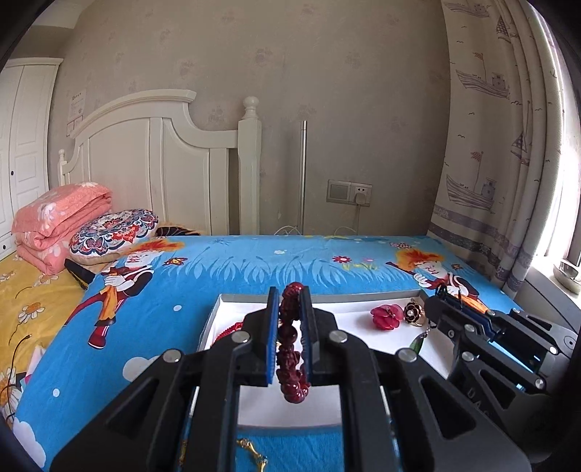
How far apart are the spot at column 112, row 267 and the spot at column 162, row 154 in real space, point to point in mm?
Answer:
Around 646 mm.
Estimate depth: the spot at column 328, row 300. [mm]
Answer:
Around 279 mm.
From the camera's viewpoint, is the spot at column 365, row 241 closer in than the spot at column 128, row 356?
Answer:
No.
distance the spot at column 141, row 146 and the spot at column 128, row 356
[mm]
Answer:
Around 951 mm.
Distance, the spot at column 365, row 241 to the spot at column 238, row 106 in mm?
Answer:
Around 682 mm.
What's the range from the camera to the spot at column 162, row 154 in mm?
Answer:
Around 792 mm.
